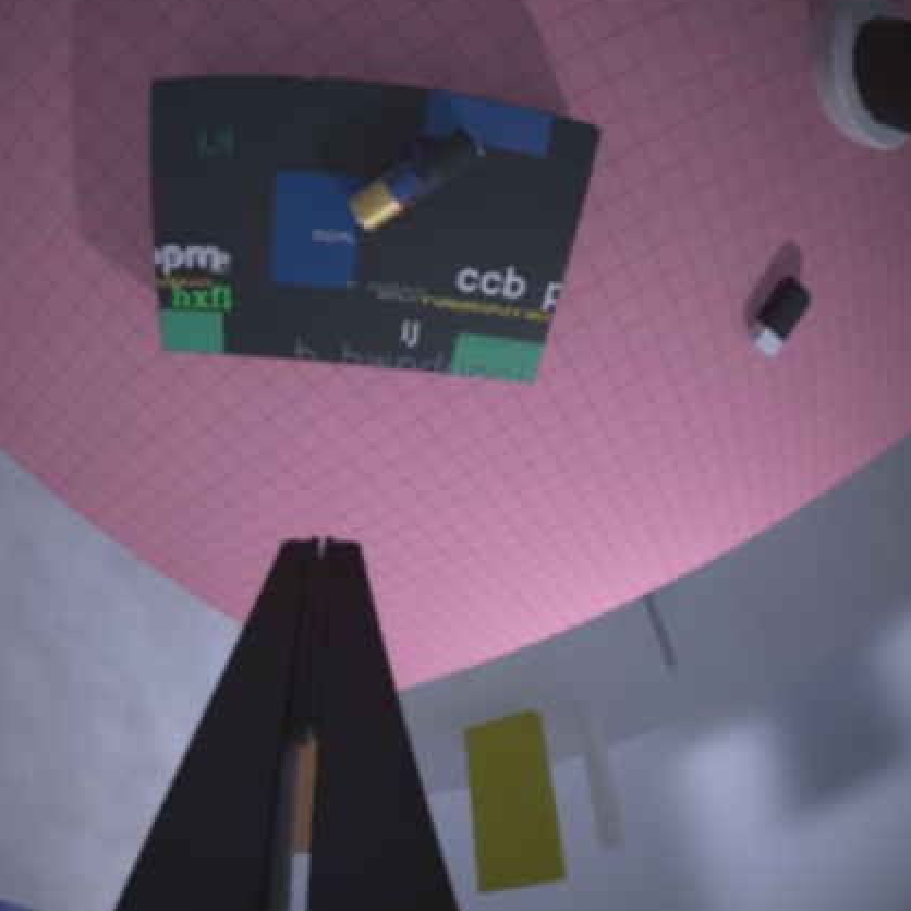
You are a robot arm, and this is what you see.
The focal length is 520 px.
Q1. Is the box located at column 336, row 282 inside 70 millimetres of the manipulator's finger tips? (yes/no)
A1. no

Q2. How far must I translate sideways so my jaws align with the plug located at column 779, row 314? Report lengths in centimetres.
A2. 23.4 centimetres right

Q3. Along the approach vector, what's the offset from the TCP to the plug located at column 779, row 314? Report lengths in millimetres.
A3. about 158 millimetres

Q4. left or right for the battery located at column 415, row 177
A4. right

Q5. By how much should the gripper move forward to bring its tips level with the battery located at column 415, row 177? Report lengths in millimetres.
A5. about 121 millimetres

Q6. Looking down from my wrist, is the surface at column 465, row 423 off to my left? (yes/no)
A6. no

